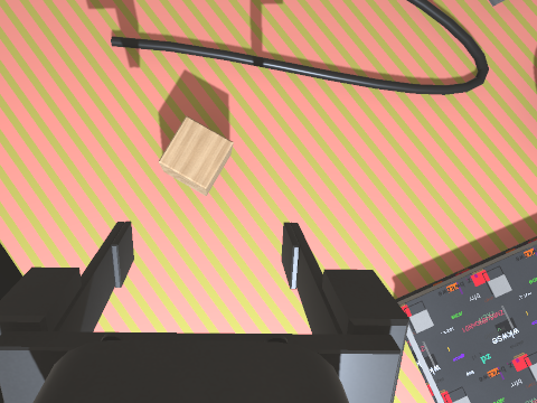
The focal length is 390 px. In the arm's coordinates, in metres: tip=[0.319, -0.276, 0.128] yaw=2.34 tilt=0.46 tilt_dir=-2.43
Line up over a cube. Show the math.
Cube: pixel (196, 156)
Where the gripper would land: (207, 244)
Error right in the image ≈ -0.007 m
Error up in the image ≈ 0.052 m
Image right, in the arm's axes = (cos(yaw), sin(yaw)) = (cos(2.34), sin(2.34)) = (-0.696, 0.718)
Image up, in the arm's axes = (-sin(yaw), cos(yaw)) = (-0.718, -0.696)
Move = error right × image right + error up × image up = -0.007 × (-0.696, 0.718) + 0.052 × (-0.718, -0.696) = (-0.032, -0.041) m
New position = tip + move = (0.319, -0.276) + (-0.032, -0.041) = (0.287, -0.317) m
Length of the move = √((-0.032)² + (-0.041)²) = 0.052 m
Lined up to begin with (within 0.02 m)? 0.052 ≥ 0.02, so no
